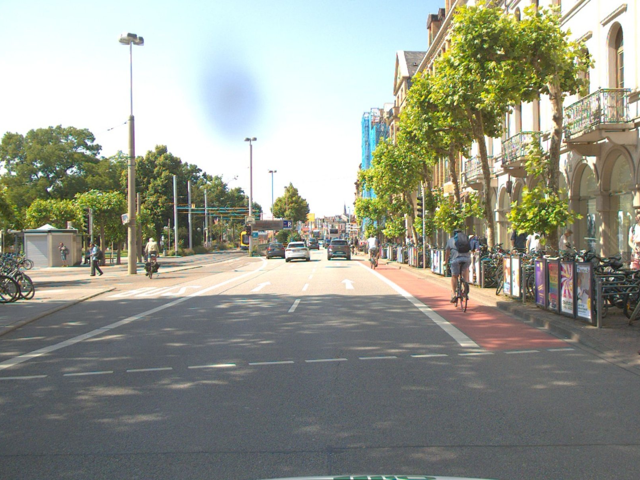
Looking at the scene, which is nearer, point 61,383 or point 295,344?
point 61,383

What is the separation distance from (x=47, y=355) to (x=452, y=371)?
17.5 ft

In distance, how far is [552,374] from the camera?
7.18m

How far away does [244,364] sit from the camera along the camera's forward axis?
25.6 feet

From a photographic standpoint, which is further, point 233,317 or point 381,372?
point 233,317

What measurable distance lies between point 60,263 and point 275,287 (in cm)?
3469

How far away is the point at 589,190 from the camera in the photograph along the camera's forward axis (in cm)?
2500

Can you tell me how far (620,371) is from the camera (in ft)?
23.9

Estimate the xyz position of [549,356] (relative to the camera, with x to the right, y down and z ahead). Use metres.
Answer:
(2.99, 1.45, 8.33)

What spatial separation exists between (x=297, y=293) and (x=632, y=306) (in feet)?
32.4

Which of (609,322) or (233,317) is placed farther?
(233,317)

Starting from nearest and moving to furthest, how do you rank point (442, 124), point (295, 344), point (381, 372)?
1. point (381, 372)
2. point (295, 344)
3. point (442, 124)

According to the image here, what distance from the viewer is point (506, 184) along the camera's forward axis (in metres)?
31.7

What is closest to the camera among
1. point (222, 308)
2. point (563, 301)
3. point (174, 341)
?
point (174, 341)

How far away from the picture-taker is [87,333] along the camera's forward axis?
11050 millimetres

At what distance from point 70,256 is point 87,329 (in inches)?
1665

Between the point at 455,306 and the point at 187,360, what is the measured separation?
7.73 metres

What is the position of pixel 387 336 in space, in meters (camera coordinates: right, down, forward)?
(1.06, 1.43, 10.07)

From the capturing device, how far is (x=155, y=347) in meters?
9.29

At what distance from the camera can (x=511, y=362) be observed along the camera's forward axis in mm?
7929

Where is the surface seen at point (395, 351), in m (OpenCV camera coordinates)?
(1.01, 1.43, 8.70)

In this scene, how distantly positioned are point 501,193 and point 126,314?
23436 millimetres

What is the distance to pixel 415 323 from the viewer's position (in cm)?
1152
